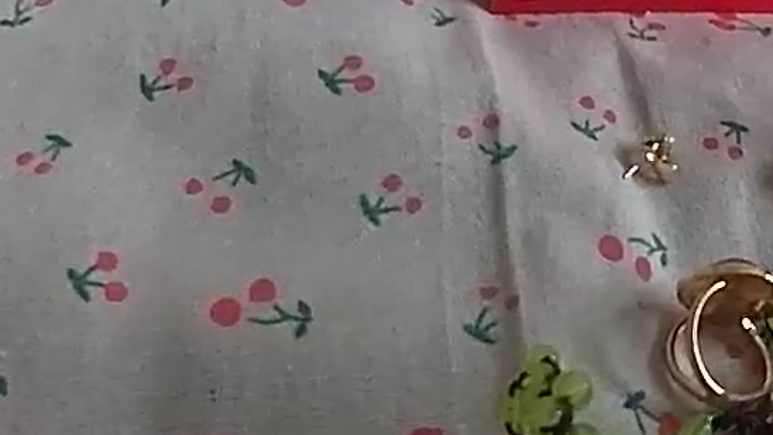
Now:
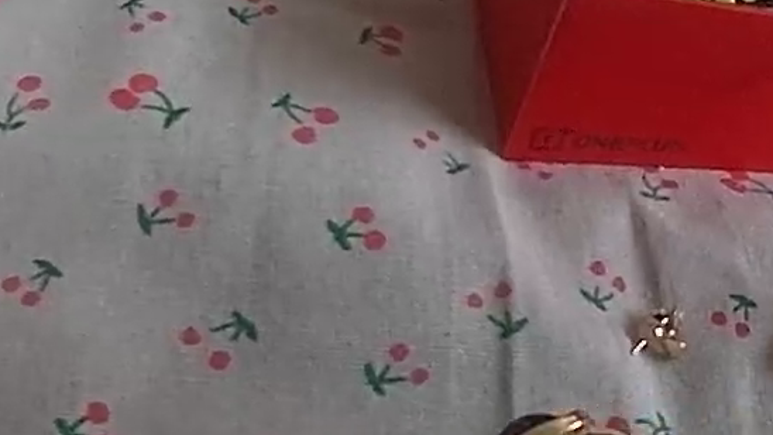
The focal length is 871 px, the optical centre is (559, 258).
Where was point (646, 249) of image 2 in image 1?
[635, 84]
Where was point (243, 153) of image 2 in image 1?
[237, 19]
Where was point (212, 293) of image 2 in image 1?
[212, 146]
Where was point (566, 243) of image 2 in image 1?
[554, 81]
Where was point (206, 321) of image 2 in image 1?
[207, 171]
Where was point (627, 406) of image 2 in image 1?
[620, 226]
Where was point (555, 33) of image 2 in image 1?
out of view
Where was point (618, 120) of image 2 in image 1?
out of view
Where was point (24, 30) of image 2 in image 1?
out of view
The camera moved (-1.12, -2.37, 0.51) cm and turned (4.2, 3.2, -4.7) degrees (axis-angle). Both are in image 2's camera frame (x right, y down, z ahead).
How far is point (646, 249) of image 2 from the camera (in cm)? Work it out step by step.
Same point in image 1: (635, 84)
Lens distortion: small
Without the rotation = (635, 84) rotated by (-4.2, -3.2, 4.7) degrees = (597, 155)
Shift in y = 155 - 249 = -94 px
Pixels from centre = 155 - 258 = -103 px
Depth = (focal length * move down - pixels from centre * move ahead) / shift = (871 * (-2.37) - (-103) * 0.51) / (-94) = (-2064.27 - (-52.53)) / (-94) = -2011.74 / (-94) = 21.4 cm
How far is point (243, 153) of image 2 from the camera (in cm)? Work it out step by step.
Same point in image 1: (237, 19)
Lens distortion: too large to triangulate
Depth ~ 17.6 cm
